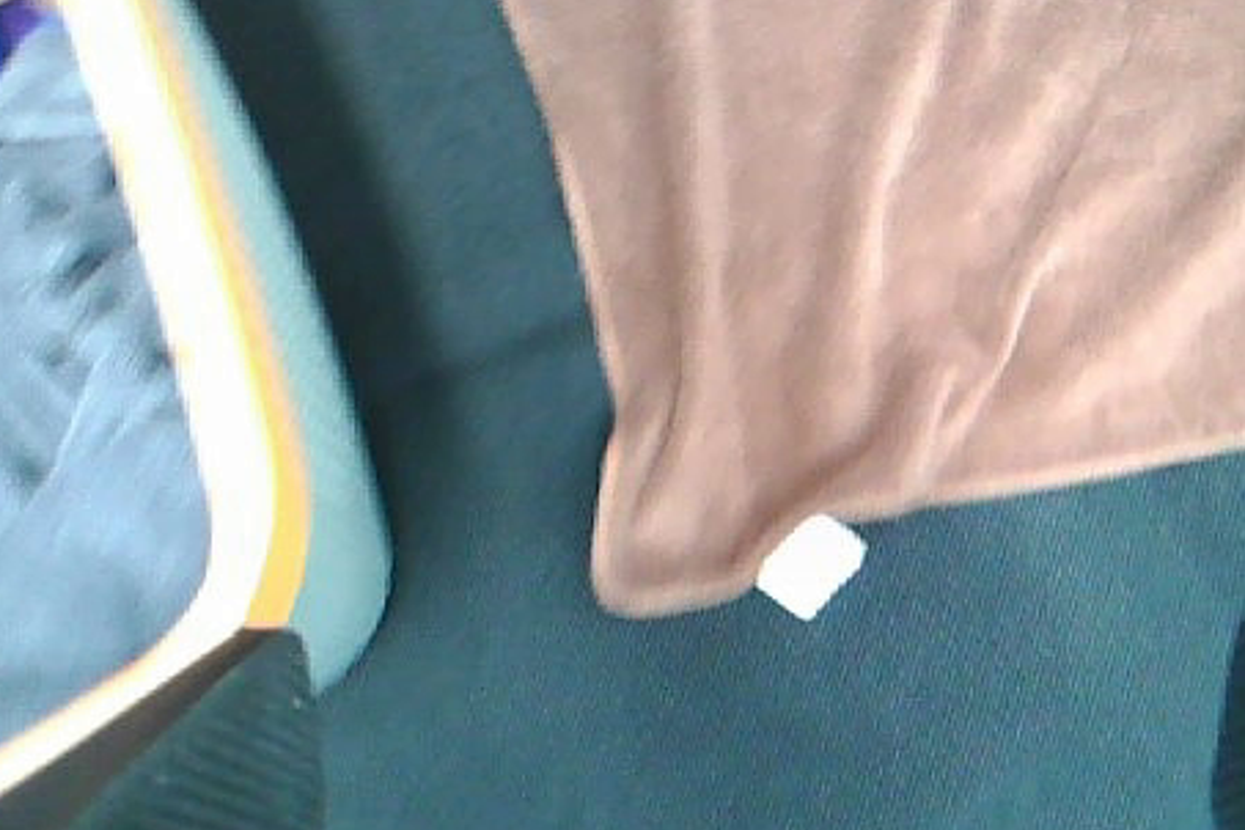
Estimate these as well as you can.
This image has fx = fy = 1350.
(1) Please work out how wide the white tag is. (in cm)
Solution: 2.3 cm
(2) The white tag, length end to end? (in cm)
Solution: 3.4 cm
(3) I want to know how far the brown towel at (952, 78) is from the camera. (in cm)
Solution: 50.3 cm
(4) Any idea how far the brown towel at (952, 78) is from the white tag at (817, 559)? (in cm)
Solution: 18.5 cm
